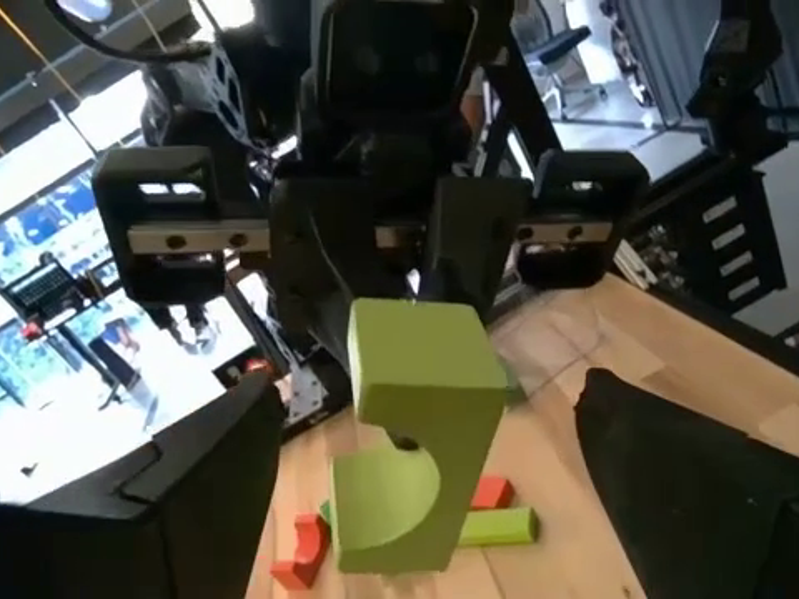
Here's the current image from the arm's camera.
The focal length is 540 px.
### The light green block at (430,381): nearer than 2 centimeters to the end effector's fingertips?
Yes.

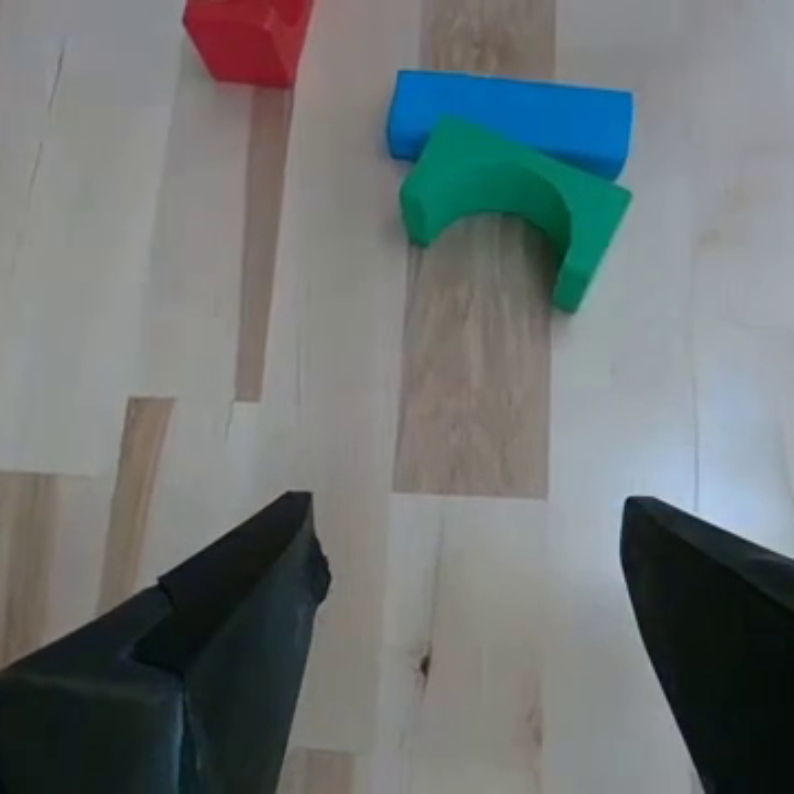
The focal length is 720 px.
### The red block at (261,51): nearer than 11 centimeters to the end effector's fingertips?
No.

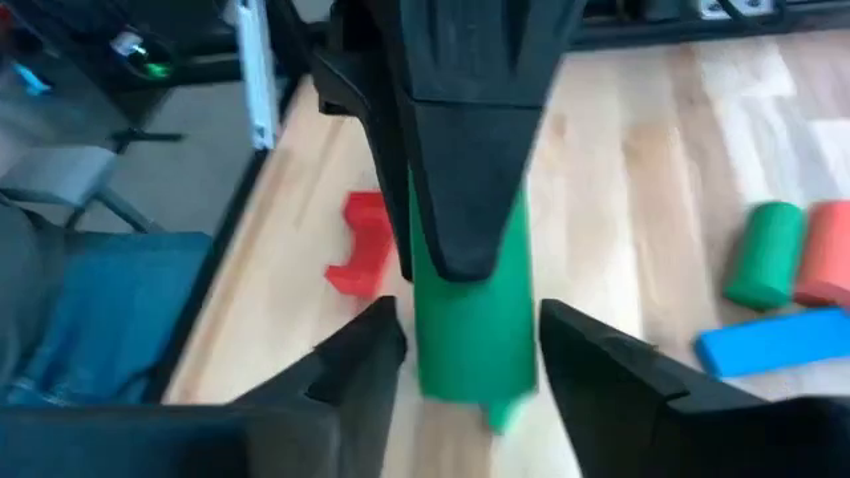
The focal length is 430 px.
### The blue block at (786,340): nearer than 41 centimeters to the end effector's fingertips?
Yes.

